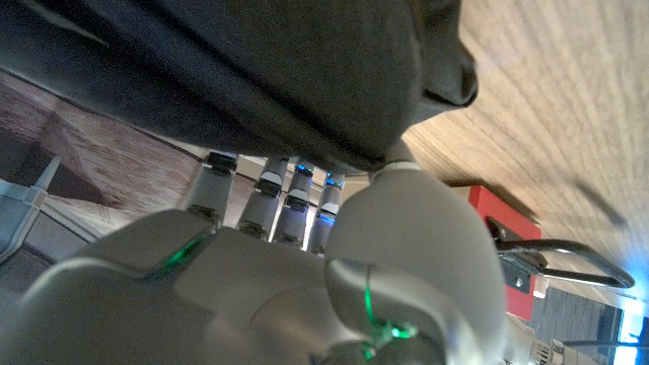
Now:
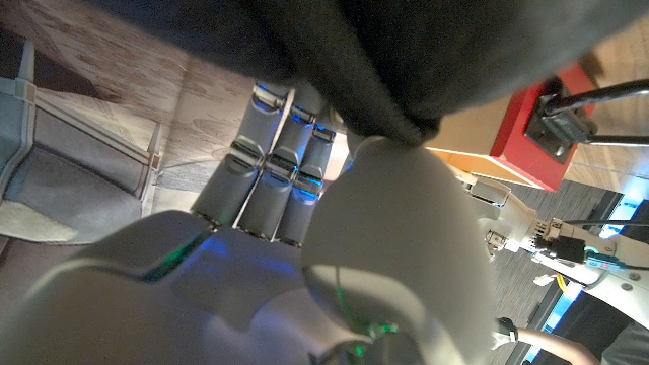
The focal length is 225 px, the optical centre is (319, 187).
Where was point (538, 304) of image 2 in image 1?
out of view
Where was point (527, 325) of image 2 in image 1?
out of view
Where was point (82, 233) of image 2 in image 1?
out of view
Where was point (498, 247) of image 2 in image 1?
out of view
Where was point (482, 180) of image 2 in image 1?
hidden
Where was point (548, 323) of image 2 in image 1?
out of view
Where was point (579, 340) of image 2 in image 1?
out of view
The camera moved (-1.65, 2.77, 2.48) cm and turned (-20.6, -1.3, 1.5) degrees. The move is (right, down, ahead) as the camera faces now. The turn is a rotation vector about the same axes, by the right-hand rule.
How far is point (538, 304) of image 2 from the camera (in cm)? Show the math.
Same point in image 1: out of view, so can't triangulate
Depth ≈ 147.5 cm
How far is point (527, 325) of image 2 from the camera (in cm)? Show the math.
Same point in image 1: out of view, so can't triangulate
Depth ≈ 150.0 cm
